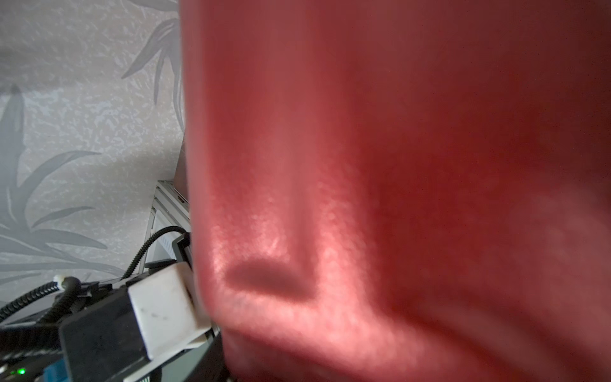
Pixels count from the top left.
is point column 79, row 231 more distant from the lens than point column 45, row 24 yes
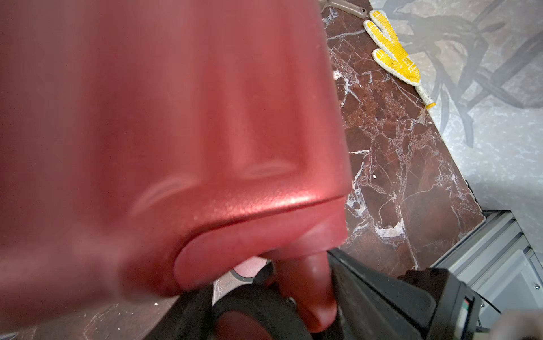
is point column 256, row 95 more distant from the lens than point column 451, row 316 no
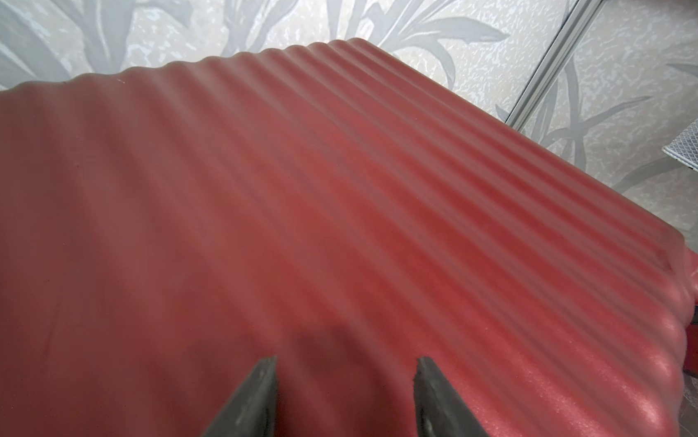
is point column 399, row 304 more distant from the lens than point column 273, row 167 no
